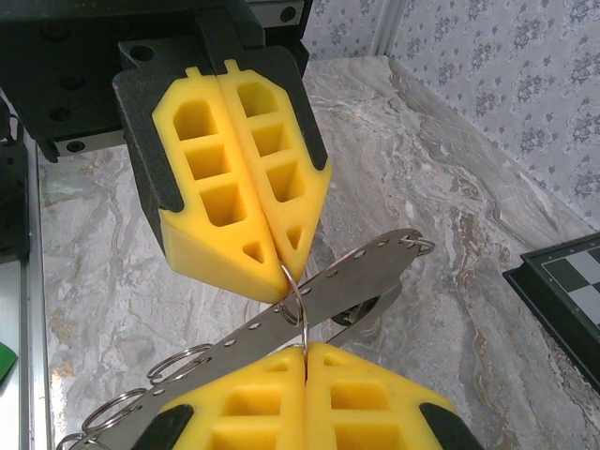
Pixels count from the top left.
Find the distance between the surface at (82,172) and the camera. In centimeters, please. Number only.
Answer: 47.5
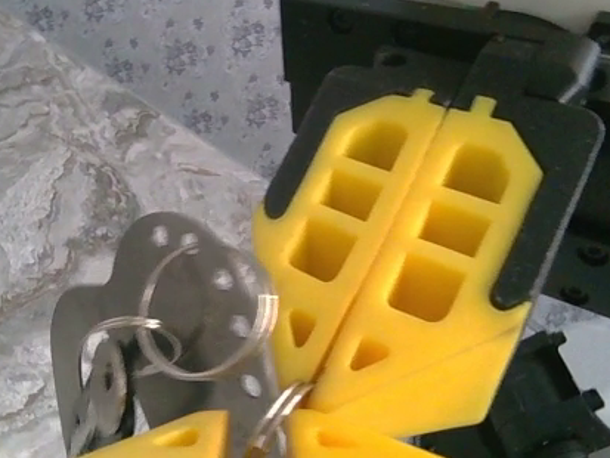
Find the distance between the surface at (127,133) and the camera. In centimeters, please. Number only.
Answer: 57.0
